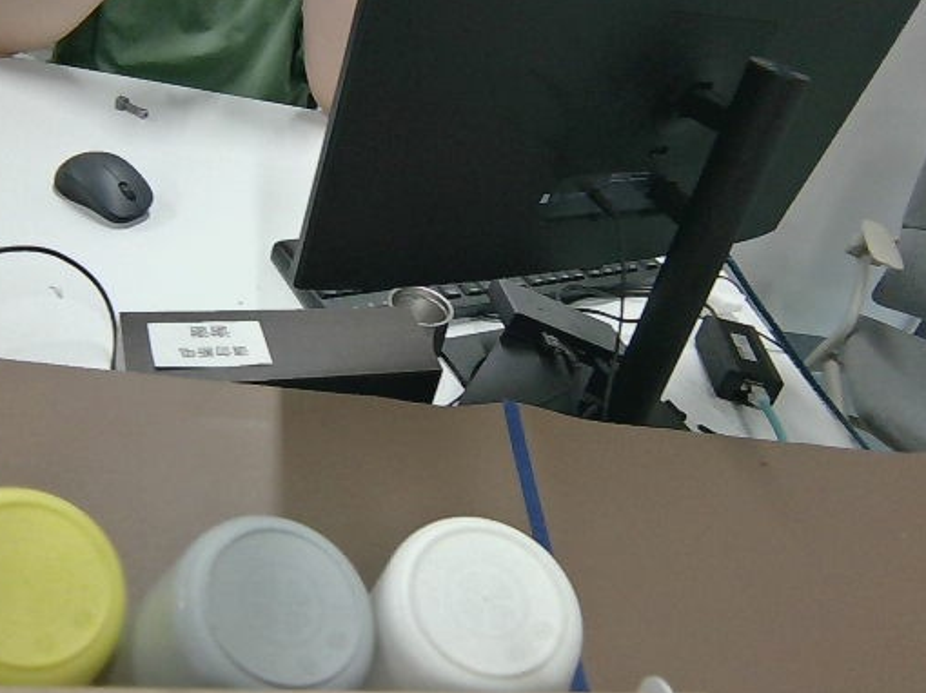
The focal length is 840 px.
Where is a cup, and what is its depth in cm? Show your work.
Position in the image: (474, 608)
Opposite edges: (372, 603), (577, 606)
Apparent span = sqrt((577 - 372)^2 + (606 - 603)^2) = 205 px
Real span ≈ 5.8 cm
Distance = focal length * real span / apparent span = 840 * 5.8 / 205 = 23.8 cm
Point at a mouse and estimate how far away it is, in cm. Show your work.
Position in the image: (100, 182)
Opposite edges: (64, 162), (149, 207)
Apparent span = sqrt((149 - 64)^2 + (207 - 162)^2) = 96 px
Real span ≈ 9.6 cm
Distance = focal length * real span / apparent span = 840 * 9.6 / 96 = 84.0 cm
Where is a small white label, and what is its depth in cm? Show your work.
Position in the image: (180, 345)
Opposite edges: (151, 344), (265, 344)
Apparent span = 265 - 151 = 114 px
Real span ≈ 7.9 cm
Distance = focal length * real span / apparent span = 840 * 7.9 / 114 = 58.2 cm
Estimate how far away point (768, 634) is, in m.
0.447
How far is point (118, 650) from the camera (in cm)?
22.2
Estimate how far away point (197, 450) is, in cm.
46.3
